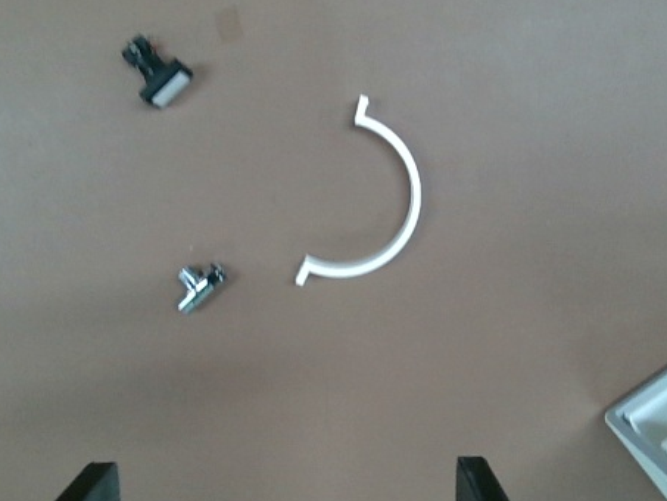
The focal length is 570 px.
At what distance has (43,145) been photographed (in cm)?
57.4

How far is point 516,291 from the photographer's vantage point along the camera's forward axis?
595 mm

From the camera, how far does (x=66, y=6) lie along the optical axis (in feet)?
1.806

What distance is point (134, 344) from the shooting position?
1.995 feet

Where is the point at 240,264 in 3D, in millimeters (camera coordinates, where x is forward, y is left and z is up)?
(593, 97, -15)

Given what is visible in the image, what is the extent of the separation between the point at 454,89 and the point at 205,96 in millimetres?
245

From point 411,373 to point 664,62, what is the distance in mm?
399

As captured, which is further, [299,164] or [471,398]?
[471,398]

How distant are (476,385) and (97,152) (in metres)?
0.464

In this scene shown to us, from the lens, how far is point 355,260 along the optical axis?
23.25 inches

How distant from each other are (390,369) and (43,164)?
418mm

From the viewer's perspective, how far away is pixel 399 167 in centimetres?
57.5

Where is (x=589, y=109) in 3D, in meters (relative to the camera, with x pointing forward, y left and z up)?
(0.564, -0.252, 0.139)

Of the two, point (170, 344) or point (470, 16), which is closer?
point (470, 16)

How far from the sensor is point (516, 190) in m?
0.578

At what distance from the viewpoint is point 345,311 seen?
0.601 metres

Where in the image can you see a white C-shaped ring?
[414,199]
